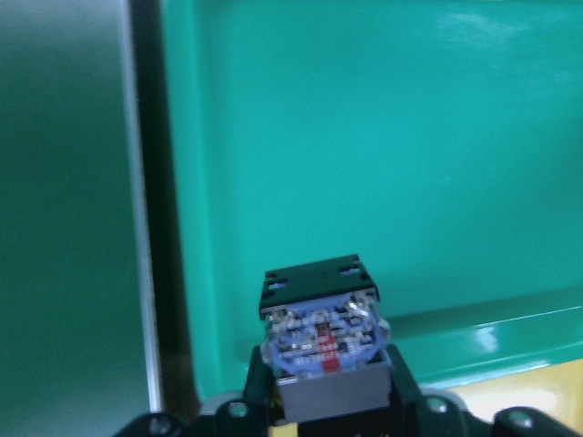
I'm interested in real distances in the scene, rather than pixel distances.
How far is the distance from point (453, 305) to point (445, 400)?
0.189 m

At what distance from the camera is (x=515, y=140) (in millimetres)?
275

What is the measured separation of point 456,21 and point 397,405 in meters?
0.223

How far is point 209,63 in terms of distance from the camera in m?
0.219

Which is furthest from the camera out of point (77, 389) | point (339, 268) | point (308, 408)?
point (77, 389)

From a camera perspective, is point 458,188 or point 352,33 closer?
point 352,33

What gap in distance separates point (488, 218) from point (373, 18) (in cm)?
15.0

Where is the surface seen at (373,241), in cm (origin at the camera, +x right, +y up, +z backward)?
(4.8, -1.7, -26.8)

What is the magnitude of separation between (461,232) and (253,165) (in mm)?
146

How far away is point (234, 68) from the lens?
0.748ft

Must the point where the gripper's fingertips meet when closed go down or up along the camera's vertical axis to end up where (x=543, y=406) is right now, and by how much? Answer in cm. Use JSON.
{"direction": "down", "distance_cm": 9.1}

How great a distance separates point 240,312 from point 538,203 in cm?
21.4

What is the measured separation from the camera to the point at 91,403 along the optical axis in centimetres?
19.6

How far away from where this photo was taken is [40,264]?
174 millimetres

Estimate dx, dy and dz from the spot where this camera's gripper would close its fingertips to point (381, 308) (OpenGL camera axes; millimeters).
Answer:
(45, -1, -120)

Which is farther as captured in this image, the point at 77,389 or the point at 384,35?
the point at 384,35

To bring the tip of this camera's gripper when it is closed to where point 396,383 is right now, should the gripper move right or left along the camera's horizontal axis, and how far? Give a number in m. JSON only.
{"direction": "right", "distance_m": 0.019}

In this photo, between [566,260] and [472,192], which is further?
[566,260]

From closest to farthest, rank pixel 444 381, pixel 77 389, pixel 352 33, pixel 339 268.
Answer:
pixel 339 268, pixel 77 389, pixel 352 33, pixel 444 381

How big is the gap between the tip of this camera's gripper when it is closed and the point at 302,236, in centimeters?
10.8

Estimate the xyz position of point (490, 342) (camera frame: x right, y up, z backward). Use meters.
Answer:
(0.133, -0.087, -0.288)

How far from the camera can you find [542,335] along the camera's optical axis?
29.3cm

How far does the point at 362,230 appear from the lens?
10.42 inches

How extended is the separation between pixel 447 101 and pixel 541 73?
2.69 inches

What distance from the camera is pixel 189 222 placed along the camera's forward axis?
0.700 feet

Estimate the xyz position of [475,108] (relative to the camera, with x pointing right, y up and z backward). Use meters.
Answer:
(0.112, 0.067, -0.264)

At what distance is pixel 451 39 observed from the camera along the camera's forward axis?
0.824 feet
